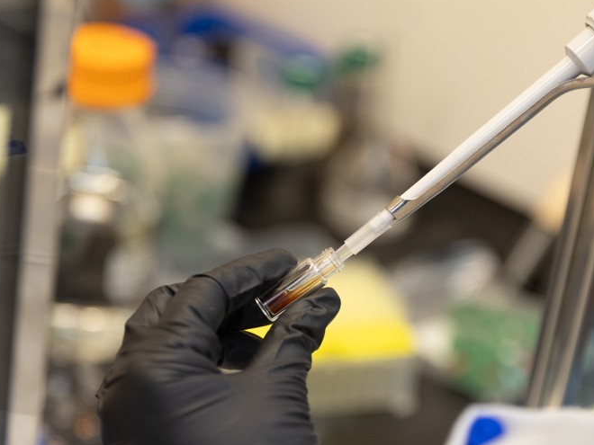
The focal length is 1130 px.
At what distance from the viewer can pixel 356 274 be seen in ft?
4.17

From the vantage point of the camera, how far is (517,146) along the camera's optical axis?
1528mm

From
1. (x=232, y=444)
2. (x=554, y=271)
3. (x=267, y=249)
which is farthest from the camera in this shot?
(x=554, y=271)

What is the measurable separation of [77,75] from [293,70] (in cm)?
48

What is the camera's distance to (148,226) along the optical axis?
3.97ft

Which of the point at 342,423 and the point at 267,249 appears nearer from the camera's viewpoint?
the point at 267,249

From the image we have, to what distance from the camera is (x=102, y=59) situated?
1096 mm

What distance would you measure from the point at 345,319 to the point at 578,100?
0.43m

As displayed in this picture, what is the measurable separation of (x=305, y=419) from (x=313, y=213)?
1096 mm

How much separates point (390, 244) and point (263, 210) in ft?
0.58

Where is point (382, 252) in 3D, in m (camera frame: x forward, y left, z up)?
(1.46, -0.11, -0.04)

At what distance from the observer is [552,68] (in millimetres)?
484

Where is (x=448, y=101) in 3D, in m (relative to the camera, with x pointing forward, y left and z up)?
(1.59, -0.21, 0.17)

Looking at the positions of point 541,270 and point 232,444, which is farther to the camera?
point 541,270

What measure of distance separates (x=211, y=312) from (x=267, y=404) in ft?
0.15

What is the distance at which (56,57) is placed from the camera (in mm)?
515

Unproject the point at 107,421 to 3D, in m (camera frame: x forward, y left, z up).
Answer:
(0.44, 0.07, -0.08)

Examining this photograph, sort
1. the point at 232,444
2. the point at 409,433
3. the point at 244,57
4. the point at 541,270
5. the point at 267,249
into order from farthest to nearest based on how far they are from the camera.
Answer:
the point at 244,57
the point at 541,270
the point at 409,433
the point at 267,249
the point at 232,444

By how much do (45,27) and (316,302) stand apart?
173 millimetres

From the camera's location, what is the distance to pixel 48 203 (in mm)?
538

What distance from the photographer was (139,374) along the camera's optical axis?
427mm

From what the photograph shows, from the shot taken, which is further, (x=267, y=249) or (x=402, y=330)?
(x=402, y=330)

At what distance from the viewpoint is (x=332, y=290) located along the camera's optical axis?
0.50m
